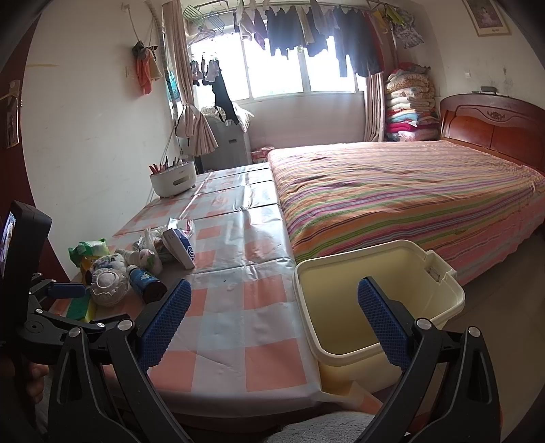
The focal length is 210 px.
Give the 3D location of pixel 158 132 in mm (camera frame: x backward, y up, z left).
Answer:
(-1299, 678, 868)

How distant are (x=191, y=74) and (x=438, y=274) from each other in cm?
221.6

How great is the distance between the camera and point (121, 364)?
0.041 m

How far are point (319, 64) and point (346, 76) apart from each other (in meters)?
0.492

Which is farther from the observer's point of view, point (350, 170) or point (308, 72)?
point (308, 72)

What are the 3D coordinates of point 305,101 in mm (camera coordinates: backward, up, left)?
(-2512, 1667, -429)

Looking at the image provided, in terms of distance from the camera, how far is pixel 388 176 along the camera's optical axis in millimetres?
625

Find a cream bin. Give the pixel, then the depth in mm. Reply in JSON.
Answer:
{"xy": [336, 301], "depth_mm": 319}

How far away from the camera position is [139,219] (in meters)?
0.649

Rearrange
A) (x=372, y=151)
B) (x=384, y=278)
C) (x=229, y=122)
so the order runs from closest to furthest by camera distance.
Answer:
(x=384, y=278) → (x=372, y=151) → (x=229, y=122)

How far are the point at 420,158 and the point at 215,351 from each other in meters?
1.226

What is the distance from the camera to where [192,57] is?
1.483 m

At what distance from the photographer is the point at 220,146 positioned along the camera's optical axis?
2160 mm

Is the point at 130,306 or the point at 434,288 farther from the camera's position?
the point at 130,306

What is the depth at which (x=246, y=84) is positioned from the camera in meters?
2.376

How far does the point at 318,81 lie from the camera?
7.941 feet

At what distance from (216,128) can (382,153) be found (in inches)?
65.87

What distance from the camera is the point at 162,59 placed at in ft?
3.905
